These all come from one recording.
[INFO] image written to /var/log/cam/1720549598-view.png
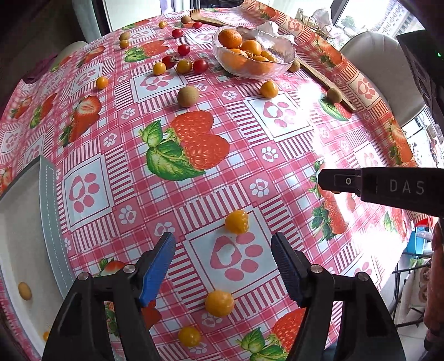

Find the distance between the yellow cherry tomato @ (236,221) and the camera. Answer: 5.4 inches
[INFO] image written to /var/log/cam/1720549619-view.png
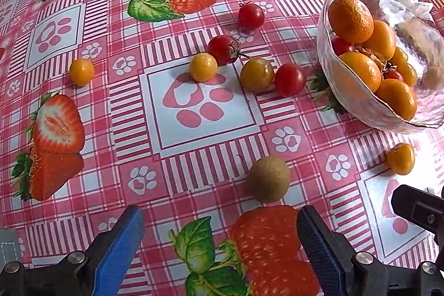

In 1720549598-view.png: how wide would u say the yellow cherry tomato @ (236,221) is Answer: 0.8 inches
